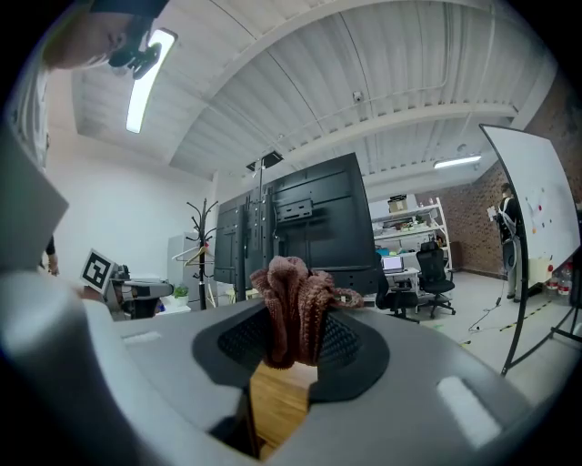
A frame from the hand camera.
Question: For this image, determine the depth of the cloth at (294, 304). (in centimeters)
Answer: About 8.4 cm

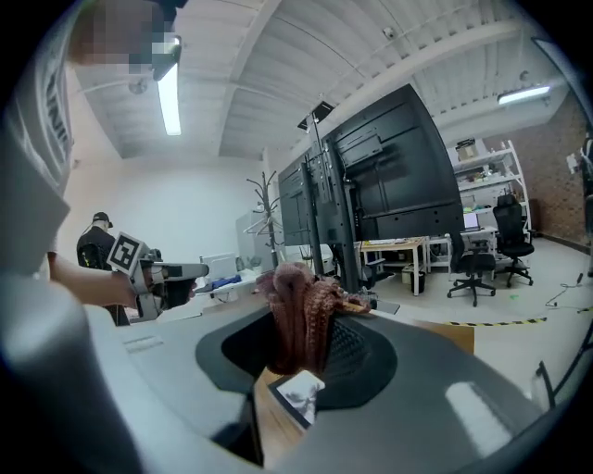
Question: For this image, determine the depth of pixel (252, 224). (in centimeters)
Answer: About 172.3 cm

